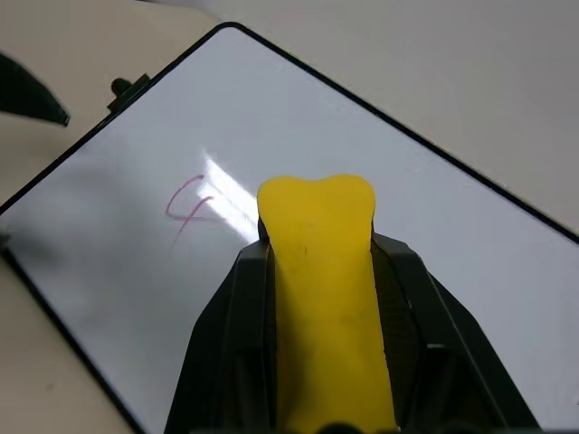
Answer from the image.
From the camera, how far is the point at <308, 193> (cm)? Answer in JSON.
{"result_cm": 10.3}
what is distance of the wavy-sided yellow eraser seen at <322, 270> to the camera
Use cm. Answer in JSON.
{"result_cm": 9.0}
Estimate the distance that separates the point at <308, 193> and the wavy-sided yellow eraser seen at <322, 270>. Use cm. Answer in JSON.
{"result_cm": 2.4}
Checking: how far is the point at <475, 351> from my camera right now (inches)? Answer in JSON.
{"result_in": 2.4}
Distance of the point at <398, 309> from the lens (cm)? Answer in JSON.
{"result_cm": 7.1}
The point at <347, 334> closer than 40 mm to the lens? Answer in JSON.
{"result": false}
